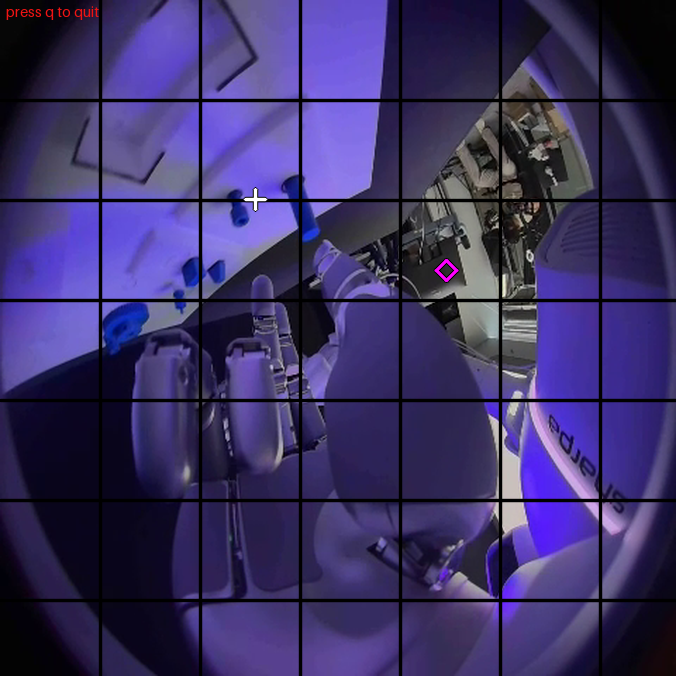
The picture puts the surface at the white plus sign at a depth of 5.2 in.
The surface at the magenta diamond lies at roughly 49.2 in from the camera.
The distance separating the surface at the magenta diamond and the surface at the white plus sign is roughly 57.7 in.
